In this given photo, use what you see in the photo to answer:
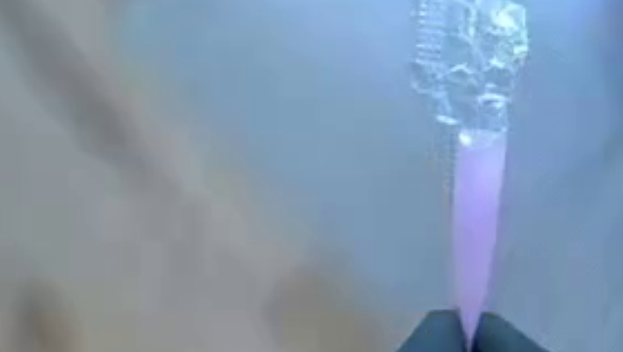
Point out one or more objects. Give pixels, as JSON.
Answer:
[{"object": "utensil", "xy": [468, 59]}]

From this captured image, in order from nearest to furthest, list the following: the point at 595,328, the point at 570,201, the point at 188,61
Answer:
the point at 595,328 < the point at 570,201 < the point at 188,61

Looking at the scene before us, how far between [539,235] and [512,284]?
24 mm

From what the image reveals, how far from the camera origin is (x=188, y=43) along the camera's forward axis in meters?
0.36

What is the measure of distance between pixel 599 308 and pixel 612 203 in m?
0.04

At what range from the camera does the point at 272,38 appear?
35.5cm

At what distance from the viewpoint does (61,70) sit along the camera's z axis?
14.70 inches

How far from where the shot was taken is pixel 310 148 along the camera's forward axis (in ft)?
1.06

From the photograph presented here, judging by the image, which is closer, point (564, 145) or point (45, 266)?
point (564, 145)

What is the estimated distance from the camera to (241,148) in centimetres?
33.1

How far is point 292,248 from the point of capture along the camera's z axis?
0.995ft

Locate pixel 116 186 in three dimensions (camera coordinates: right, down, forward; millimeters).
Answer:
(-86, 5, 336)

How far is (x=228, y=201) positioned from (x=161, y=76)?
0.08 meters

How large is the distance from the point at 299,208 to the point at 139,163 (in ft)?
0.26

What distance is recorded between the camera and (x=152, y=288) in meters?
0.31

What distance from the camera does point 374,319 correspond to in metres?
0.28

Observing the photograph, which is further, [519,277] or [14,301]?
[14,301]

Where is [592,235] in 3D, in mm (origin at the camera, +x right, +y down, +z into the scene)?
(113, 24, 277)
